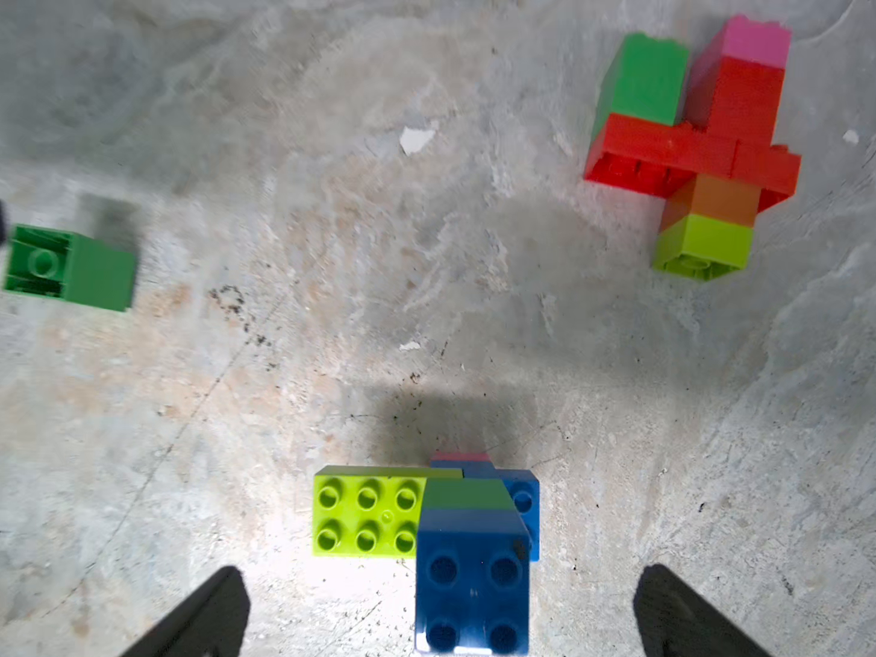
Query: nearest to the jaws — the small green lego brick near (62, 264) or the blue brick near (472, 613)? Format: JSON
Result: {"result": "blue brick"}
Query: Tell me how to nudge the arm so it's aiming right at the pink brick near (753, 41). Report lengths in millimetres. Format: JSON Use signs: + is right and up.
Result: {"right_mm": 162, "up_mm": 131}
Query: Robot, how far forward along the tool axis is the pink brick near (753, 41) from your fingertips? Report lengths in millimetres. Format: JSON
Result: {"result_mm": 192}
